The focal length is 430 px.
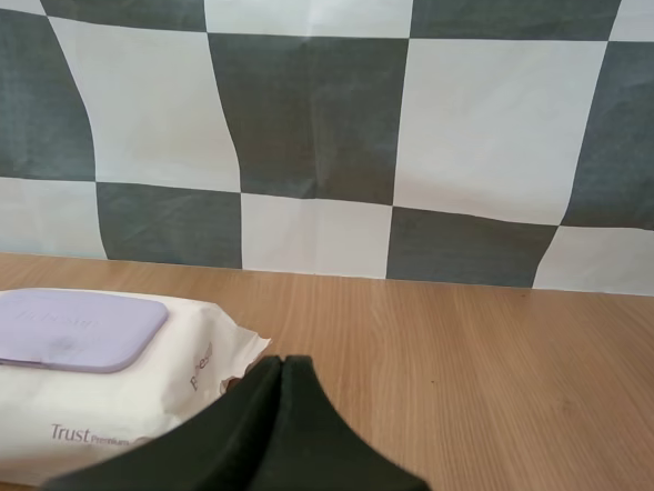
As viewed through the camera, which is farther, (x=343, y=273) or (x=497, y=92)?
(x=343, y=273)

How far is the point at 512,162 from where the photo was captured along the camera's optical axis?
0.38m

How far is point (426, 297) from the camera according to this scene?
1.419 feet

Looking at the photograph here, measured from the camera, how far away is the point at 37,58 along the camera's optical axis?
405 mm

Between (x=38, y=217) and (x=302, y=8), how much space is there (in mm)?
360

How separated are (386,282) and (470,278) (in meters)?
0.09

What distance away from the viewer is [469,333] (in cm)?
38.2

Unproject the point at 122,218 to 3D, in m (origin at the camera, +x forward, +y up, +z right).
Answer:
(0.466, 0.029, -0.220)

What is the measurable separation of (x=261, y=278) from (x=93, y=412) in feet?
0.84

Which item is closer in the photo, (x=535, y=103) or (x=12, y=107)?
(x=535, y=103)

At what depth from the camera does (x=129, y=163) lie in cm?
44.6

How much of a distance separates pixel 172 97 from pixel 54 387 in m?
0.27

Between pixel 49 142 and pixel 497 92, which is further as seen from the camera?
pixel 49 142

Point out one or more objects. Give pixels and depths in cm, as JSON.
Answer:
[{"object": "wooden counter", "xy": [478, 362], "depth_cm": 34.7}]

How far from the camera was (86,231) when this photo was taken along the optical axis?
1.550ft

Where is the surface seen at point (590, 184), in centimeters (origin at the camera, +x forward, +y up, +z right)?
(37.8, 5.4, 23.6)

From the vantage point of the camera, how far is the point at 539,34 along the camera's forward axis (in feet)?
1.07

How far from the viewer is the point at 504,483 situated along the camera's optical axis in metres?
0.25
